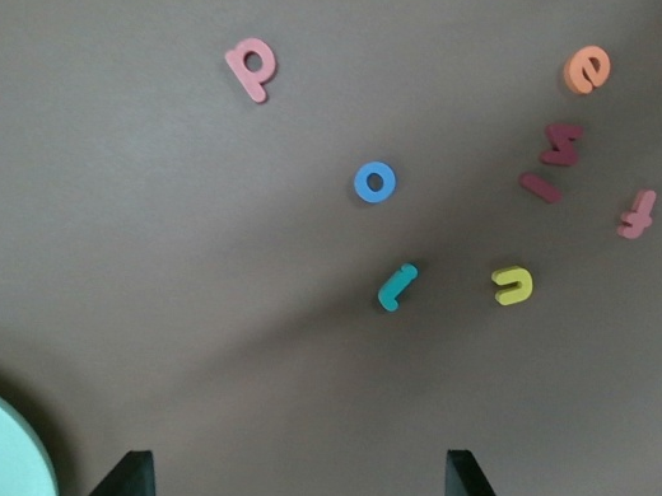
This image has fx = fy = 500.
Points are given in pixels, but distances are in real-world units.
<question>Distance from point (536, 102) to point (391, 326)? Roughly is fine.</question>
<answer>17 cm</answer>
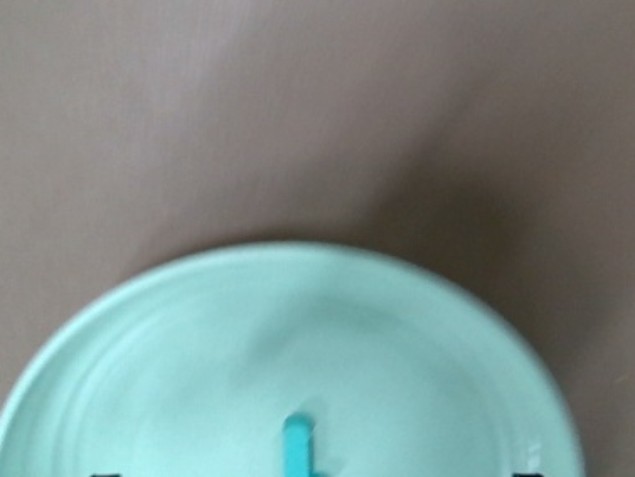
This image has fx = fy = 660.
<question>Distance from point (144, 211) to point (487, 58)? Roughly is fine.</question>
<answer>12 cm</answer>
